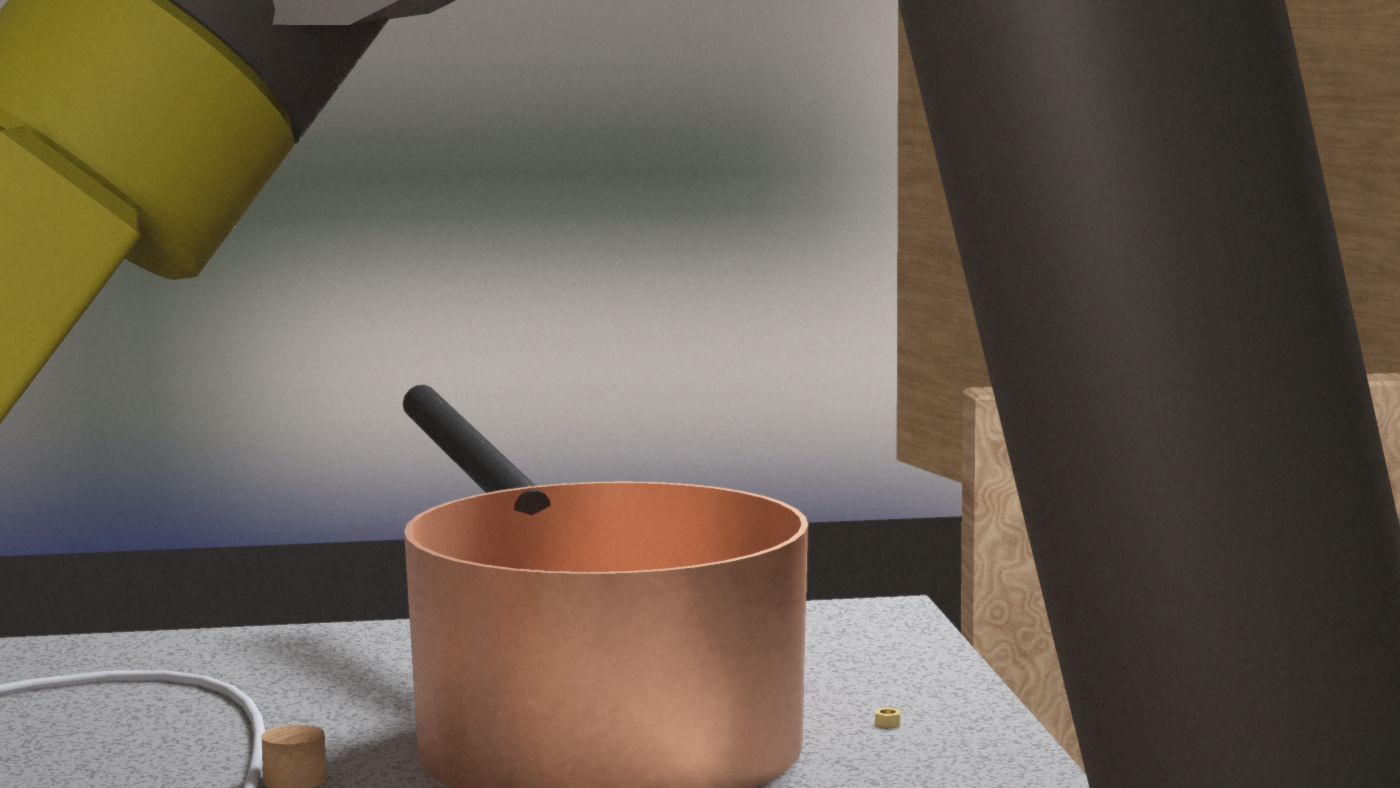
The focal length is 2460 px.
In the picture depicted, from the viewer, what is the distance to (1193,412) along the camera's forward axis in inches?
18.30

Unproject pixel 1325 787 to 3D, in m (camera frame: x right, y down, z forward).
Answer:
(0.121, 0.076, 0.477)

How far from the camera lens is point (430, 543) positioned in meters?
1.259

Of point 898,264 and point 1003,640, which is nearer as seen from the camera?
point 1003,640

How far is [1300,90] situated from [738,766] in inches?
29.17

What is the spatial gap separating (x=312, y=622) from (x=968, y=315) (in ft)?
6.134

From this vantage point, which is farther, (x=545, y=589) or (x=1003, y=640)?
(x=1003, y=640)

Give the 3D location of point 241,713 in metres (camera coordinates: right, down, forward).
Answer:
(-0.243, 0.169, 1.306)

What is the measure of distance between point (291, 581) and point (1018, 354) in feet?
15.424

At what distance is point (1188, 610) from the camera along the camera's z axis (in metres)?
0.474

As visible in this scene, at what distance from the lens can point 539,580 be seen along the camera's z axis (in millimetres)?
1133

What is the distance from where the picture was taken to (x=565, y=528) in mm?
1322

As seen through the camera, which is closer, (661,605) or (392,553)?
(661,605)

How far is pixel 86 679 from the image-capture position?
1.359 m

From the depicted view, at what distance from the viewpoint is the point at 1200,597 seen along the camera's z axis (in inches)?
18.60

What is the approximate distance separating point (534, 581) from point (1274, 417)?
2.288 feet

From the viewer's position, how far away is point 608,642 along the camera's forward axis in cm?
113.5

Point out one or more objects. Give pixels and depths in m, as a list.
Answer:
- nut (887, 717): 1.268 m
